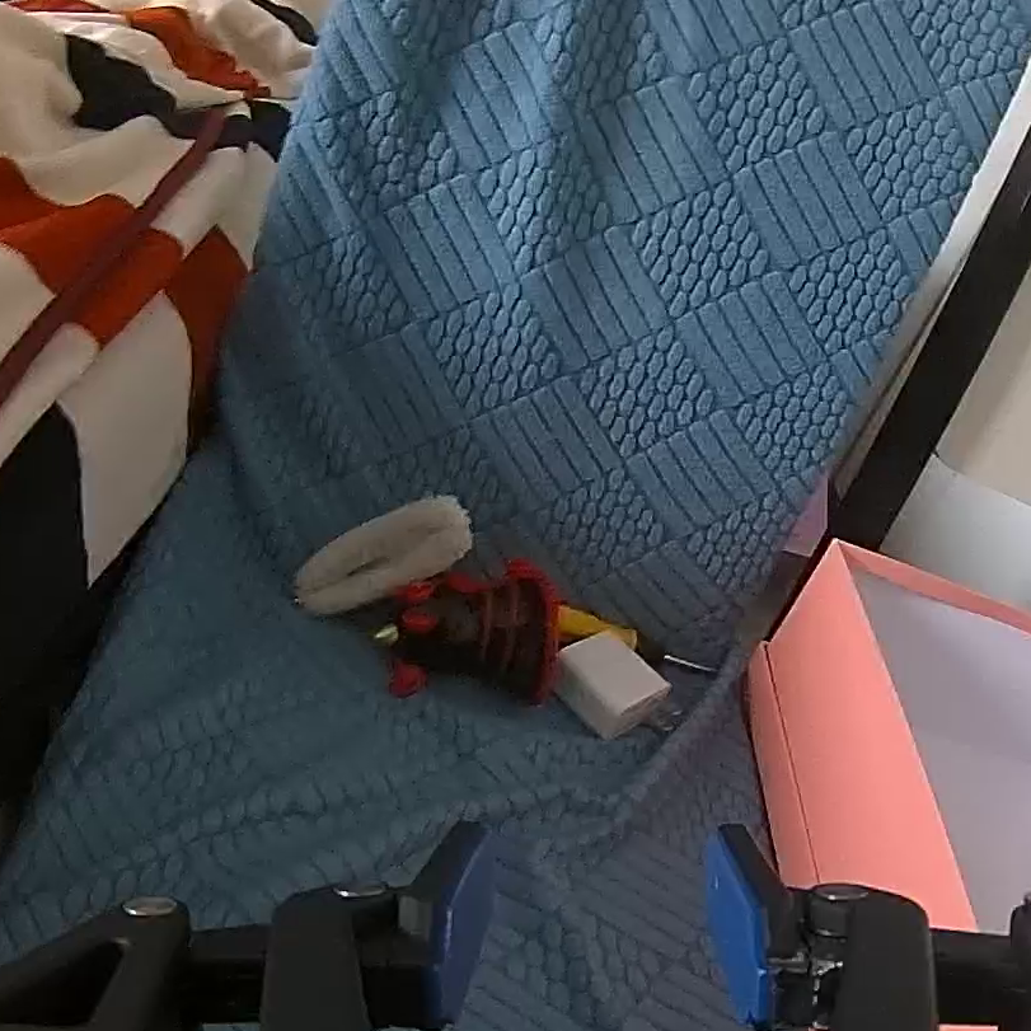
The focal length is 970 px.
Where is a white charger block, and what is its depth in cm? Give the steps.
Position in the image: (614, 689)
Endpoints: (578, 718), (635, 653)
Size in the image = √((635 - 578)² + (718 - 653)²) = 86 px
Actual size ≈ 5.5 cm
Distance from the camera = focal length × actual size / size in the image = 970 × 5.5 / 86 = 62.0 cm
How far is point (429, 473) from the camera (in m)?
0.562
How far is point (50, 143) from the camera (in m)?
0.402
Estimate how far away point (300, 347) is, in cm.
50.8
